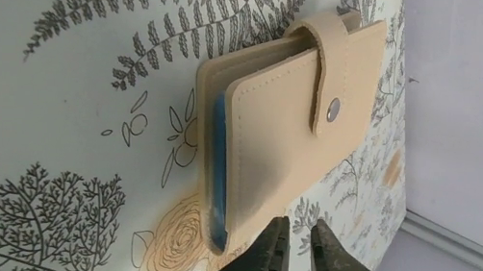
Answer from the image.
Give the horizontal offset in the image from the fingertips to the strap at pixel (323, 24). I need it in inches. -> Right: 0.4 inches.
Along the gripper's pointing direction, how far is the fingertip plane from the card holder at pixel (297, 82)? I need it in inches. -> 1.3 inches.
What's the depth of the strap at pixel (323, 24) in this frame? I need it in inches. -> 5.7 inches.
